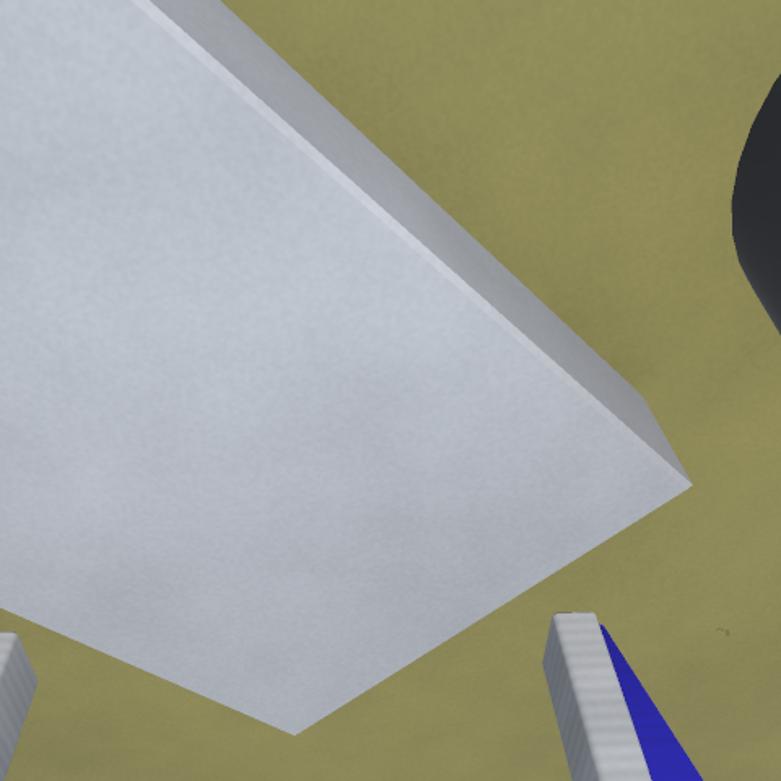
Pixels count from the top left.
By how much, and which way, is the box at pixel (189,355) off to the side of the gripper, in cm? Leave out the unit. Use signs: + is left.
0.8

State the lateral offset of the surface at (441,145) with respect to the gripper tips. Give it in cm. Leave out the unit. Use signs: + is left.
-2.1

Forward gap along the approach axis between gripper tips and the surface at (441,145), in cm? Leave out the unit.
1.9

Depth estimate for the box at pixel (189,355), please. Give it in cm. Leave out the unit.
8.5

